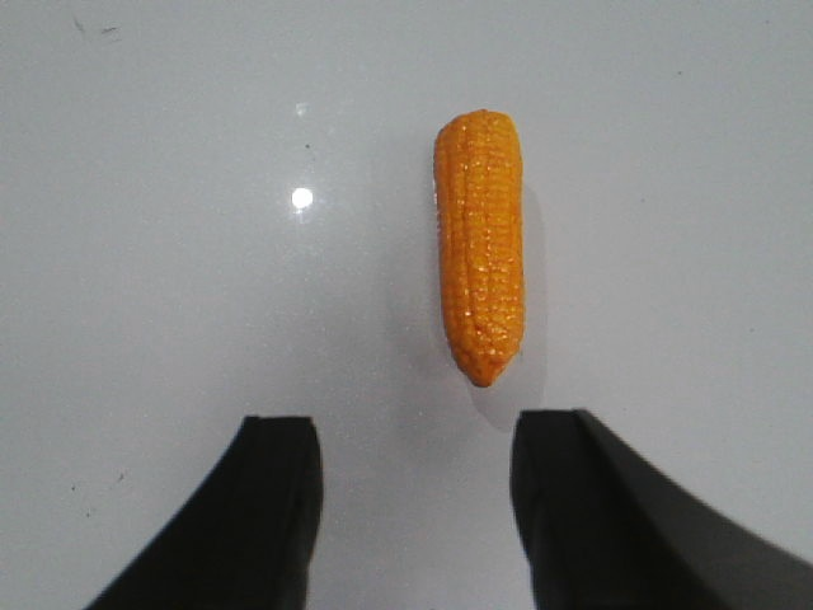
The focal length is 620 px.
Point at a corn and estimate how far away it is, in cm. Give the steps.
Location: (478, 159)
Endpoints: (477, 111), (482, 385)
Apparent span = √((482 - 477)² + (385 - 111)²) = 274 px
Actual span ≈ 13.2 cm
Distance from the camera = focal length × actual span / apparent span = 620 × 13.2 / 274 = 29.9 cm
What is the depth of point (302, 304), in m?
0.323
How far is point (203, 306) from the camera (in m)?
0.327
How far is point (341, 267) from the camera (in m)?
0.328
